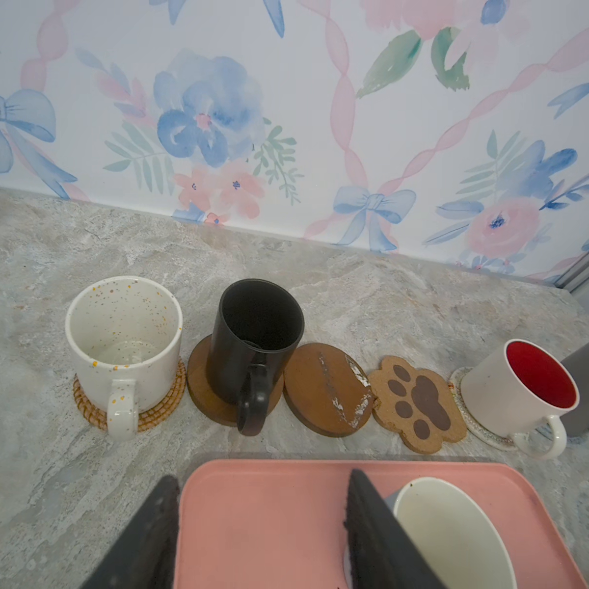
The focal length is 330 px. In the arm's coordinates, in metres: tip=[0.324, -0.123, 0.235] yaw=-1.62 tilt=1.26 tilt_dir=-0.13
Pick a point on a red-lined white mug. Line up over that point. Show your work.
Red-lined white mug: at (508, 397)
Spot straight below the gripper: (188, 587)
Error right in the picture ≈ 0.324 m
Error up in the picture ≈ 0.152 m
Picture right, in the arm's axes = (cos(yaw), sin(yaw)) = (cos(-1.62), sin(-1.62)) = (-0.049, -0.999)
Picture up, in the arm's axes = (-sin(yaw), cos(yaw)) = (0.999, -0.049)
Move = error right × picture right + error up × picture up = 0.324 × (-0.049, -0.999) + 0.152 × (0.999, -0.049) = (0.136, -0.331) m
Goal = tip + move = (0.324, -0.123) + (0.136, -0.331) = (0.460, -0.454) m
Distance to move = √(0.136² + (-0.331)²) = 0.358 m
Already lined up (within 0.02 m)? 0.358 ≥ 0.02, so no
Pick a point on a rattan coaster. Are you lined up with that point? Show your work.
Rattan coaster: at (156, 415)
Spot straight below the gripper: (188, 587)
Error right in the picture ≈ -0.049 m
Error up in the picture ≈ 0.120 m
Picture right, in the arm's axes = (cos(yaw), sin(yaw)) = (cos(-1.62), sin(-1.62)) = (-0.049, -0.999)
Picture up, in the arm's axes = (-sin(yaw), cos(yaw)) = (0.999, -0.049)
Move = error right × picture right + error up × picture up = -0.049 × (-0.049, -0.999) + 0.120 × (0.999, -0.049) = (0.122, 0.043) m
Goal = tip + move = (0.324, -0.123) + (0.122, 0.043) = (0.446, -0.080) m
Distance to move = √(0.122² + 0.043²) = 0.129 m
Lined up (within 0.02 m)? 0.129 ≥ 0.02, so no
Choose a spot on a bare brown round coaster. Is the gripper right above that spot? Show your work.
Bare brown round coaster: at (324, 388)
Spot straight below the gripper: (188, 587)
Error right in the picture ≈ 0.129 m
Error up in the picture ≈ 0.167 m
Picture right, in the arm's axes = (cos(yaw), sin(yaw)) = (cos(-1.62), sin(-1.62)) = (-0.049, -0.999)
Picture up, in the arm's axes = (-sin(yaw), cos(yaw)) = (0.999, -0.049)
Move = error right × picture right + error up × picture up = 0.129 × (-0.049, -0.999) + 0.167 × (0.999, -0.049) = (0.161, -0.137) m
Goal = tip + move = (0.324, -0.123) + (0.161, -0.137) = (0.485, -0.260) m
Distance to move = √(0.161² + (-0.137)²) = 0.211 m
Lined up (within 0.02 m)? 0.211 ≥ 0.02, so no
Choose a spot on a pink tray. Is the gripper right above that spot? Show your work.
Pink tray: at (278, 510)
Spot straight below the gripper: (188, 587)
Error right in the picture ≈ 0.072 m
Error up in the picture ≈ 0.051 m
Picture right, in the arm's axes = (cos(yaw), sin(yaw)) = (cos(-1.62), sin(-1.62)) = (-0.049, -0.999)
Picture up, in the arm's axes = (-sin(yaw), cos(yaw)) = (0.999, -0.049)
Move = error right × picture right + error up × picture up = 0.072 × (-0.049, -0.999) + 0.051 × (0.999, -0.049) = (0.047, -0.074) m
Goal = tip + move = (0.324, -0.123) + (0.047, -0.074) = (0.371, -0.197) m
Distance to move = √(0.047² + (-0.074)²) = 0.088 m
Lined up (within 0.02 m)? 0.088 ≥ 0.02, so no
